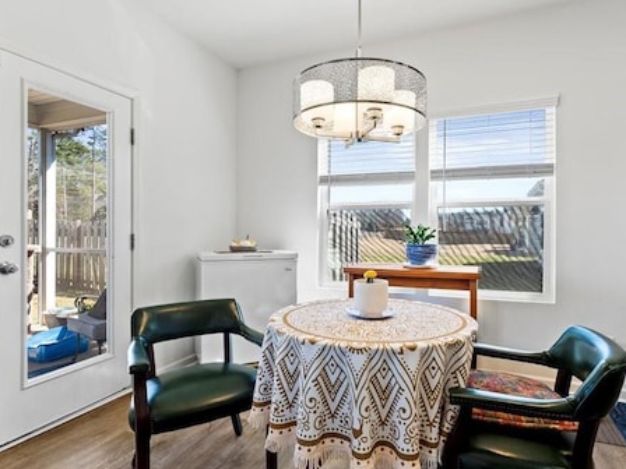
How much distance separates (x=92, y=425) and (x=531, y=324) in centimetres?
298

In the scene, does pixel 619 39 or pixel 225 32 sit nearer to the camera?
pixel 619 39

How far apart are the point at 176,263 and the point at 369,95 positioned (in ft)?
7.41

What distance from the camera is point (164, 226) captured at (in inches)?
124

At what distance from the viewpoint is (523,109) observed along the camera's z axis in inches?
111

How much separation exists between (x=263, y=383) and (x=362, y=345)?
0.53 meters

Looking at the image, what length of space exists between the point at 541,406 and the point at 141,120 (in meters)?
2.97

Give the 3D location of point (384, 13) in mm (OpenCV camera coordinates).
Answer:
(543, -1635, 2899)

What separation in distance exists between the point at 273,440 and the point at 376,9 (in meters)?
2.84

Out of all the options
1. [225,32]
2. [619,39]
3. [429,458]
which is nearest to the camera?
[429,458]

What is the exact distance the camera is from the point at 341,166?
3.53m

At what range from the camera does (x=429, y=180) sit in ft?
10.4

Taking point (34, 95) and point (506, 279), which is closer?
point (34, 95)

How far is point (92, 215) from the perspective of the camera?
2691mm

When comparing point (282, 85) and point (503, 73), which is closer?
point (503, 73)

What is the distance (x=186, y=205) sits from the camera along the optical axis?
3366mm

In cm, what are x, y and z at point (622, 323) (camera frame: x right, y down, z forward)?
(212, 61, 252)

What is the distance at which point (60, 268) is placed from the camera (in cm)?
251

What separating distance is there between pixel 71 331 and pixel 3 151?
1.11 m

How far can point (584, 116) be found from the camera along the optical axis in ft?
8.68

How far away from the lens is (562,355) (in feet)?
5.03

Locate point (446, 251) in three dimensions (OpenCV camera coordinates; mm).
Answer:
(1092, 144, 3105)

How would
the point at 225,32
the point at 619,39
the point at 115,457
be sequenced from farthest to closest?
1. the point at 225,32
2. the point at 619,39
3. the point at 115,457
